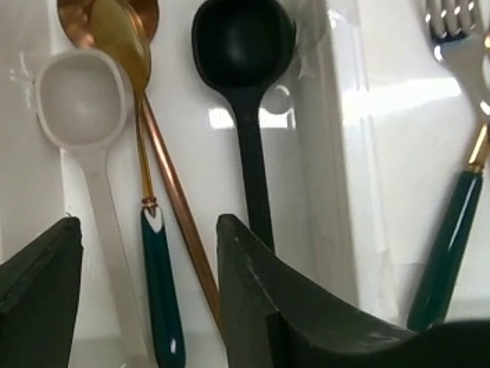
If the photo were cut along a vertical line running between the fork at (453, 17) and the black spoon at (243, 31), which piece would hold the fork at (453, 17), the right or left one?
Right

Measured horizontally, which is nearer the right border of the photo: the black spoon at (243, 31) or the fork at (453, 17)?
The fork

